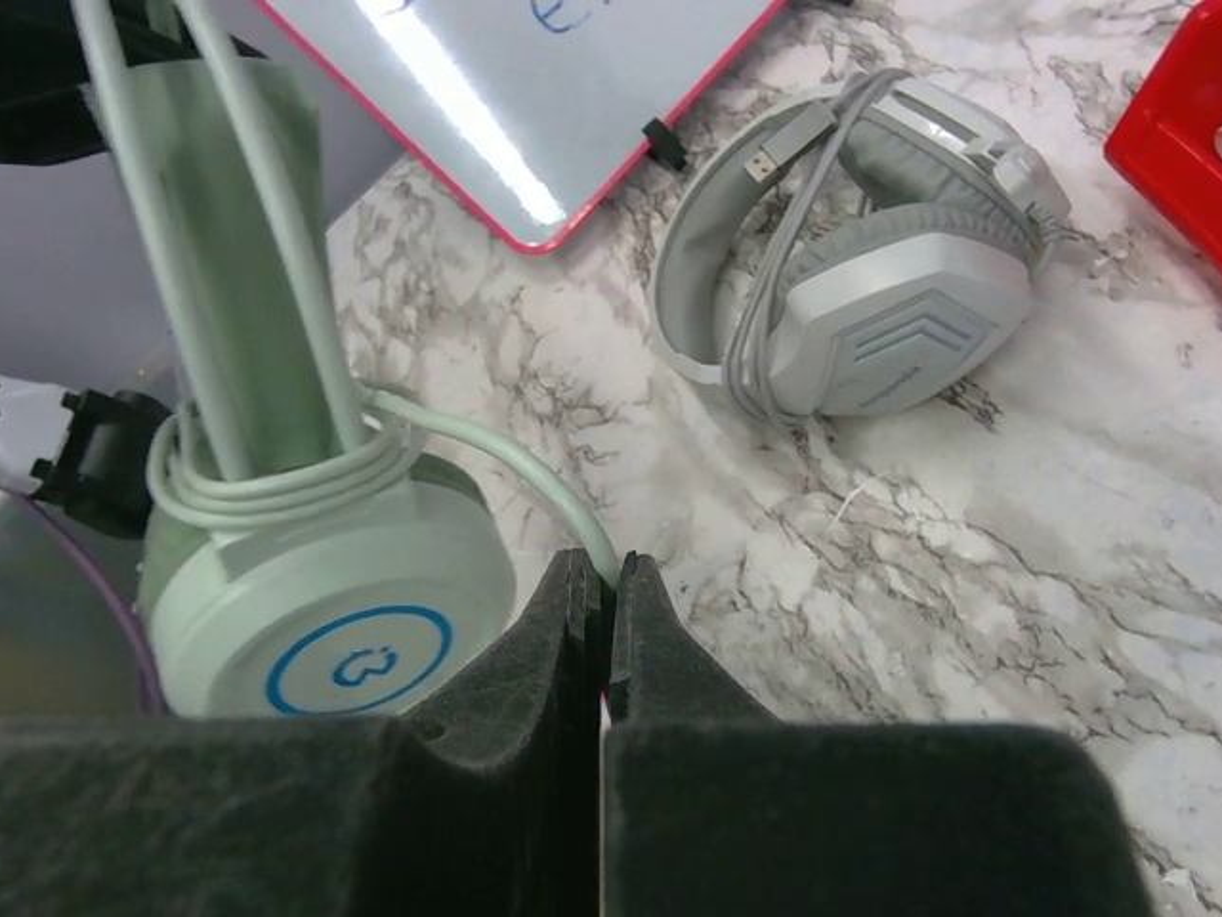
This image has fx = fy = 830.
Q1. If each half of the frame held a separate inventory, which half's inventory, left or right, would contain the ear cup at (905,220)?
A1. Right

Q2. With the gripper at the image centre, which of its sides is less likely to bump the grey-white headphones, left or right?
A2. Left

